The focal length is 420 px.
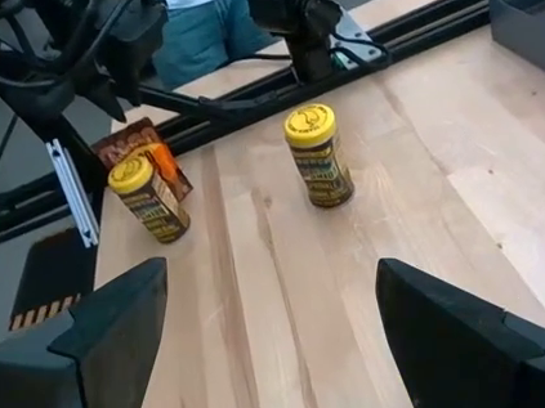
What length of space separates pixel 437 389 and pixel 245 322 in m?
0.335

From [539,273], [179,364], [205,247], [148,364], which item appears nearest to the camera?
[148,364]

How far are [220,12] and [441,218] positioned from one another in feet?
2.988

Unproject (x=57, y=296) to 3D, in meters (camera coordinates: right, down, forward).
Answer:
(-0.926, 0.399, 1.706)

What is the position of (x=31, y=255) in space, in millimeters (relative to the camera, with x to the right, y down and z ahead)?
(-1194, 255, 1949)

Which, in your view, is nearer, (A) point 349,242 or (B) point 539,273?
(B) point 539,273

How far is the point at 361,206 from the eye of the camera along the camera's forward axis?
0.447 metres

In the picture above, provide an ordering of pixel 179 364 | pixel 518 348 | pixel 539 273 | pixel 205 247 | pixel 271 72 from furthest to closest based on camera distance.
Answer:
pixel 271 72
pixel 205 247
pixel 179 364
pixel 539 273
pixel 518 348

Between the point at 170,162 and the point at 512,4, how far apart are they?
0.458 metres

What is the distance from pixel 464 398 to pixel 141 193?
1.327 ft

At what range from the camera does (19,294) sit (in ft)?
5.903

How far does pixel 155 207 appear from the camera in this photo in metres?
0.458

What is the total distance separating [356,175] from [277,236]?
0.111 m

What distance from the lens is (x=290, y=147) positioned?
39.9cm

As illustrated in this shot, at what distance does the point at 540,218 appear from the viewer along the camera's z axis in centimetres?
37.9

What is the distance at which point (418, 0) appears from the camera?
25.36 inches

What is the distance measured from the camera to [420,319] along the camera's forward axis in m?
0.088

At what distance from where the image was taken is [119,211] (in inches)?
22.62

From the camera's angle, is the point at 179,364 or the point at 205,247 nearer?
the point at 179,364

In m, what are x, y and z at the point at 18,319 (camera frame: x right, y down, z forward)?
(-1.102, 0.504, 1.702)

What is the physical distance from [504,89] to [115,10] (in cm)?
41.7

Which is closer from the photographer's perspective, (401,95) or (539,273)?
(539,273)

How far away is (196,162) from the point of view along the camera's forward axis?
58.7 centimetres
